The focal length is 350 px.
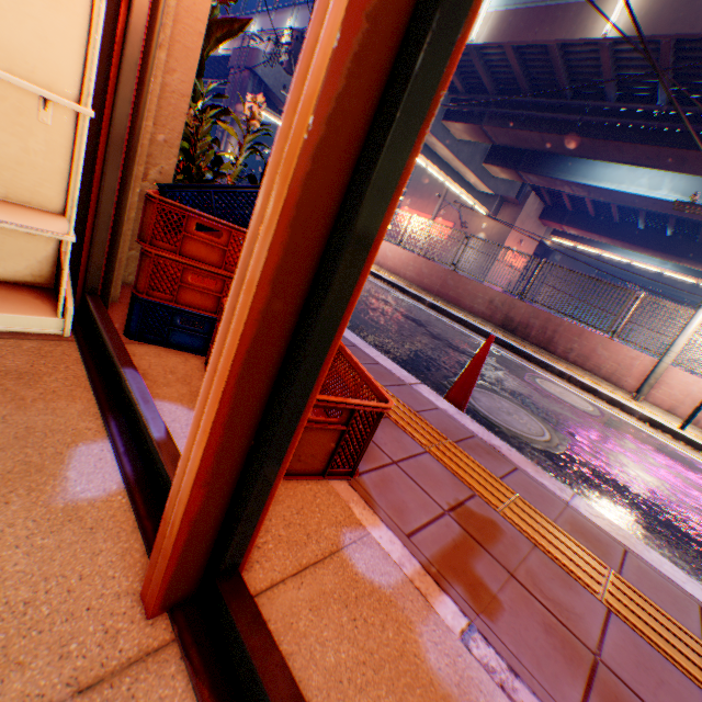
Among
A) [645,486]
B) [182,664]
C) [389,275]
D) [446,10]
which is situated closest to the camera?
[446,10]

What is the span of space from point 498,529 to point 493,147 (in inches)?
1038

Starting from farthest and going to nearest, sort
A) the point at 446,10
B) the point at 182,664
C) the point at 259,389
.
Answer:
the point at 182,664
the point at 259,389
the point at 446,10

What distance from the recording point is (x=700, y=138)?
39.7 ft

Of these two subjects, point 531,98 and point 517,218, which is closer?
point 531,98

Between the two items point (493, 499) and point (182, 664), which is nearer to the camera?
point (182, 664)

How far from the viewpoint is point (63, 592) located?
32.3 inches

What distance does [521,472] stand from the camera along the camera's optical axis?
7.74ft

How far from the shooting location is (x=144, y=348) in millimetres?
1908

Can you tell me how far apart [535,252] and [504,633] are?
147ft

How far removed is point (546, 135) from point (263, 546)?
1975 centimetres

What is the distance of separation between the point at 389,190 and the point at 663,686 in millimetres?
1910

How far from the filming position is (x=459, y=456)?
2182mm

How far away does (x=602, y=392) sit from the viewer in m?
7.37

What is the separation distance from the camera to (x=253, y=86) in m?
25.1

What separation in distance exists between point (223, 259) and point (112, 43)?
1031 millimetres

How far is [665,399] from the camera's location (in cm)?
816

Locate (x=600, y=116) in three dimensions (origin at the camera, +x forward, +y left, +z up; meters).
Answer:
(14.09, -10.01, 9.40)

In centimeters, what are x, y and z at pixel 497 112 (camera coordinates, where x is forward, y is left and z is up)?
(1655, -690, 1125)

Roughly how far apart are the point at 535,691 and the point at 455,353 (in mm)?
5232

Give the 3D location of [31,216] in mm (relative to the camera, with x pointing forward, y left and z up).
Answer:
(1592, 1450, 609)

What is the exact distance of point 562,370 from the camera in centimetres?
791

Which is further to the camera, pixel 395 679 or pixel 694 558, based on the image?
pixel 694 558
